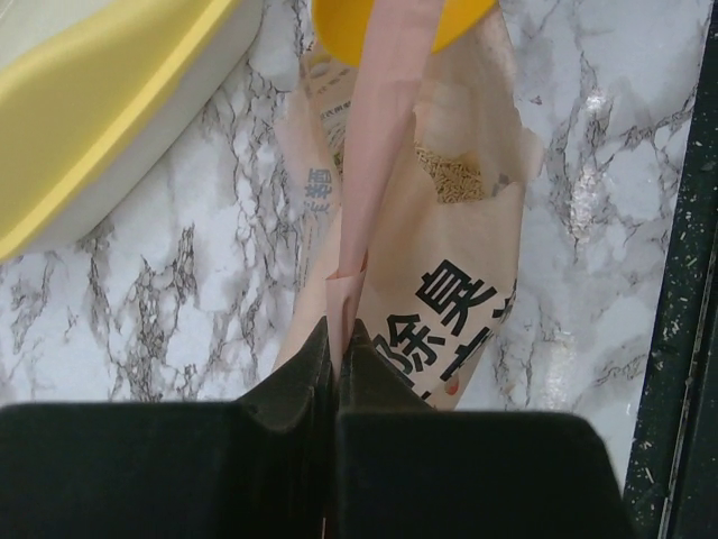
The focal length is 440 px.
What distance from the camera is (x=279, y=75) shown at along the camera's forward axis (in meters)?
0.376

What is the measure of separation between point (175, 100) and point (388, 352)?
0.921 ft

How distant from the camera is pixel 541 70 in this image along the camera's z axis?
0.335 metres

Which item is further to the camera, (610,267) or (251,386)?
(251,386)

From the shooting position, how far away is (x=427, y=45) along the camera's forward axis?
9.0 centimetres

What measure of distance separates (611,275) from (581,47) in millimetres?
174

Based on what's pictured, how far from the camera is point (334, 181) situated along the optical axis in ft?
0.577

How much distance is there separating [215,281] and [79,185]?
0.124 metres

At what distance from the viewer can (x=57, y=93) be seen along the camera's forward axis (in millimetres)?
272

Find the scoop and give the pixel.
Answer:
(329, 26)

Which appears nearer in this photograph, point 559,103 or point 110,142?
point 110,142

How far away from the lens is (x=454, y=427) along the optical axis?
0.033m

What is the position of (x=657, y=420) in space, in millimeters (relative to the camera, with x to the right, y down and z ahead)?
(214, 105, 314)

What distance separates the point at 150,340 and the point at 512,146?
0.346 m

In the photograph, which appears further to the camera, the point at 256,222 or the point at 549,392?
the point at 256,222

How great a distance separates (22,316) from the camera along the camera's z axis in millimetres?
417

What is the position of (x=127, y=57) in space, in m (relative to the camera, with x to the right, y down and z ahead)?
(-0.154, -0.142, 0.285)

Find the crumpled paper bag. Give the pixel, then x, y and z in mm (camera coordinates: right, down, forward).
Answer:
[443, 298], at (29, 8, 158)

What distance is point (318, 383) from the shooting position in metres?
0.092
